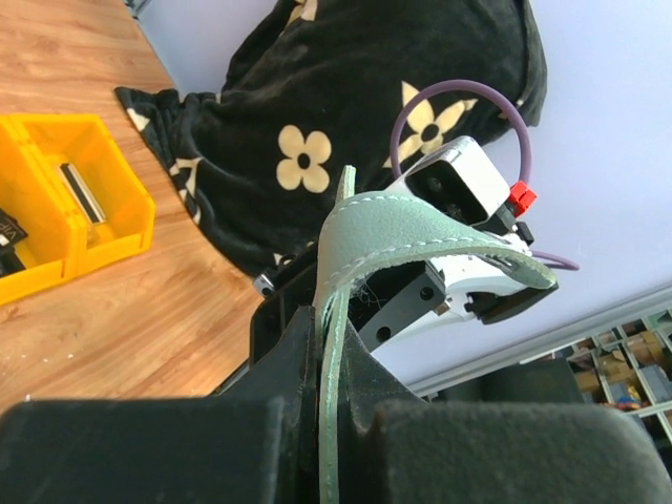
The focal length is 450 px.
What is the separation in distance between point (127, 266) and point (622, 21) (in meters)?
0.79

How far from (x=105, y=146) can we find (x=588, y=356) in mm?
6685

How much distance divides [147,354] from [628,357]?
646.2 centimetres

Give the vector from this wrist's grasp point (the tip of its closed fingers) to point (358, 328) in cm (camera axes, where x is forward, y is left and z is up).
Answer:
(9.4, -1.5, -2.1)

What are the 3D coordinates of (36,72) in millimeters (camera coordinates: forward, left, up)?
(625, 421, 251)

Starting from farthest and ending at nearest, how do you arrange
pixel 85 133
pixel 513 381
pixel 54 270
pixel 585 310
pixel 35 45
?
1. pixel 513 381
2. pixel 585 310
3. pixel 35 45
4. pixel 85 133
5. pixel 54 270

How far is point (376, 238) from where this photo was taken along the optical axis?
0.12 metres

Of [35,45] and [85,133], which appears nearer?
[85,133]

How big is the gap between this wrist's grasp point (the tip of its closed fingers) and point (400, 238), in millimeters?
47

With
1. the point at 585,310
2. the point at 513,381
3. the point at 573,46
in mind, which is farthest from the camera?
the point at 513,381

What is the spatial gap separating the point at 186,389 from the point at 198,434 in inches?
24.06

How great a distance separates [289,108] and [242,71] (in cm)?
16.0

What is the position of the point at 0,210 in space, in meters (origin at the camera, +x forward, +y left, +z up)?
(0.480, 0.363, 0.045)

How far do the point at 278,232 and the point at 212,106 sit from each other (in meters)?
0.24

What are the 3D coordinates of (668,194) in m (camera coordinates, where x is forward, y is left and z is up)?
(0.732, -0.535, 0.092)

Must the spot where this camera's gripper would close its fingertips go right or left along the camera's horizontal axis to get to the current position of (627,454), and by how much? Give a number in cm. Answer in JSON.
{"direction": "right", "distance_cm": 2.3}

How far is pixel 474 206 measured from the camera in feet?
0.80

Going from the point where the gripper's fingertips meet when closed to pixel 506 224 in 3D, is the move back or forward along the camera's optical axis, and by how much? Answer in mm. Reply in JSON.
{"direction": "forward", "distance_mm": 95}

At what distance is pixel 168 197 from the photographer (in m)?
0.73

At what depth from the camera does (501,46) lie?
63.7cm

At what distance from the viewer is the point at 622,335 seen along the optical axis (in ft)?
19.10

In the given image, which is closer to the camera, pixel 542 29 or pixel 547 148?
pixel 542 29

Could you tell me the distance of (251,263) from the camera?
0.79 meters

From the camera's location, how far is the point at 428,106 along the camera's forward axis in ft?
2.21

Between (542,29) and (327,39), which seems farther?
(542,29)

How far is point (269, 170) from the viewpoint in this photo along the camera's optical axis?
2.351 feet

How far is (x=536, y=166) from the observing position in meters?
0.78
